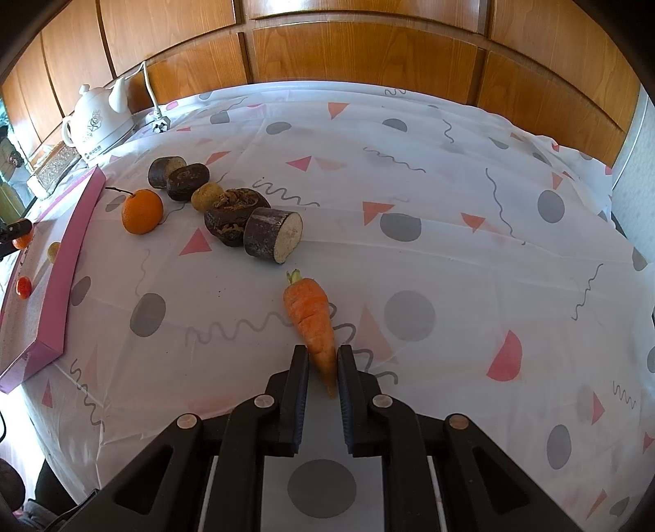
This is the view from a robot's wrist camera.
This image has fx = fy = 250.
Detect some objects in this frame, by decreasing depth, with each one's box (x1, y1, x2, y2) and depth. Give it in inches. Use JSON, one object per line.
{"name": "white power plug", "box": [151, 116, 171, 133], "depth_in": 11.7}
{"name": "dark brown wrinkled vegetable", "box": [148, 156, 186, 189], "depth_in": 7.3}
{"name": "dark brown wrinkled vegetable", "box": [166, 163, 210, 202], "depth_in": 7.1}
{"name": "small brown potato", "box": [191, 182, 224, 214], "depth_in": 6.7}
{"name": "dark brown wrinkled vegetable", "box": [204, 188, 270, 247], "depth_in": 5.9}
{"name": "dark brown wrinkled vegetable", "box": [244, 207, 303, 264], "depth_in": 5.4}
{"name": "orange carrot", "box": [283, 269, 337, 398], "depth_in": 5.0}

